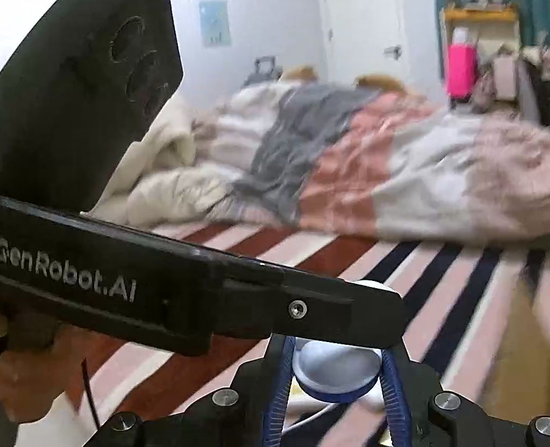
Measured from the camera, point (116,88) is 10.2 cm away.
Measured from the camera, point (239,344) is 38.3 cm away.
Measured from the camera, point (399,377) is 8.1 cm away.
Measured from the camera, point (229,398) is 7.6 cm away.
